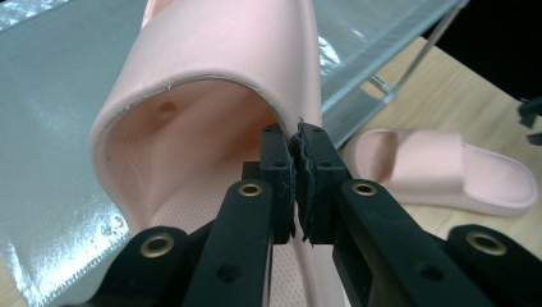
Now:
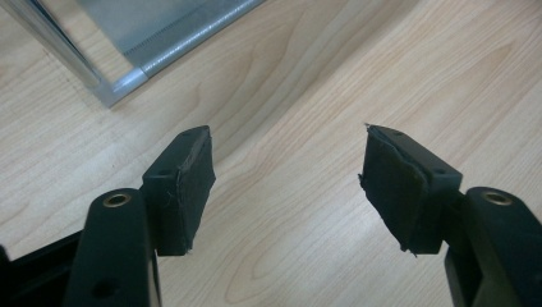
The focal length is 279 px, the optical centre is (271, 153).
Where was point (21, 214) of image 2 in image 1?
out of view
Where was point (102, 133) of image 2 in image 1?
out of view
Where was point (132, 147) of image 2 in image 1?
out of view
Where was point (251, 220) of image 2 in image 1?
out of view
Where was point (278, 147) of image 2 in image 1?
out of view
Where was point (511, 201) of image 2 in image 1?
on the gripper
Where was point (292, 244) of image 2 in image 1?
out of view
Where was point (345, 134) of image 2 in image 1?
out of view
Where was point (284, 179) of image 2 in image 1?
out of view
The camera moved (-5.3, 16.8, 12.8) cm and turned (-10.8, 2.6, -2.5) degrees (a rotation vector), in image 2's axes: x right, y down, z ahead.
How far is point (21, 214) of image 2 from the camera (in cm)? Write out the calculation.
In image 1: out of view, so can't triangulate
Depth ≈ 17.4 cm
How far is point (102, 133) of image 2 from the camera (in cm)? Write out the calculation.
In image 1: out of view, so can't triangulate
Depth ≈ 19.1 cm
